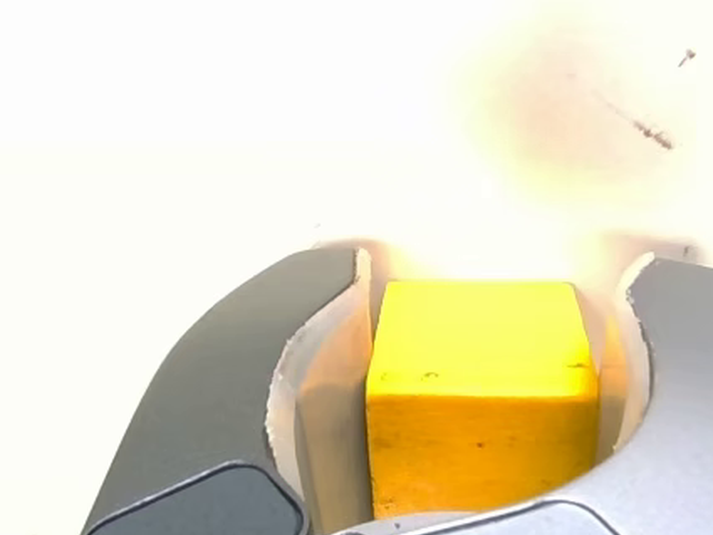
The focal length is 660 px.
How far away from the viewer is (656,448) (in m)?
0.07

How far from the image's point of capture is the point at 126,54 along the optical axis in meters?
0.13

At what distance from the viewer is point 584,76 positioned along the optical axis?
0.404 feet

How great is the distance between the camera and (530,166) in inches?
5.19

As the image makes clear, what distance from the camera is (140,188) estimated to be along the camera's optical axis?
0.479 ft

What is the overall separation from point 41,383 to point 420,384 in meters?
0.12

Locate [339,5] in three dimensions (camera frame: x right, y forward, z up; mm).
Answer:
(-3, 124, 48)

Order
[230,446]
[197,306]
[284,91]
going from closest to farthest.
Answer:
[230,446] < [284,91] < [197,306]

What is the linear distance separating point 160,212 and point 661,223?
107 millimetres

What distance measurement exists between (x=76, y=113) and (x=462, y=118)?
8.0 centimetres

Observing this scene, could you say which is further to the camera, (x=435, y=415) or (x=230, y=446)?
(x=435, y=415)

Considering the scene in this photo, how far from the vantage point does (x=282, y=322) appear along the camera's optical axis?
9.7 cm

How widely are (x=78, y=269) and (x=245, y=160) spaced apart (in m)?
0.05

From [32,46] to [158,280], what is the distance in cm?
5.5

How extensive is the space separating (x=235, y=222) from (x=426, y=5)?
60mm

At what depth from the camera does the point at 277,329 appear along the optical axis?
96mm

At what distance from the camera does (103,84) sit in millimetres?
137

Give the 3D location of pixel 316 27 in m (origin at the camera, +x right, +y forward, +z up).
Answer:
(-0.007, 0.126, 0.045)

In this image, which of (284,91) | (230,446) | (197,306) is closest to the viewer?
(230,446)

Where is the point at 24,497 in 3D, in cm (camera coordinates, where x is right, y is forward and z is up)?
(-10.2, 19.7, -7.0)

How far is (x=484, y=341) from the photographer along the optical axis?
0.390 ft

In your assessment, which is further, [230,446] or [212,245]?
[212,245]
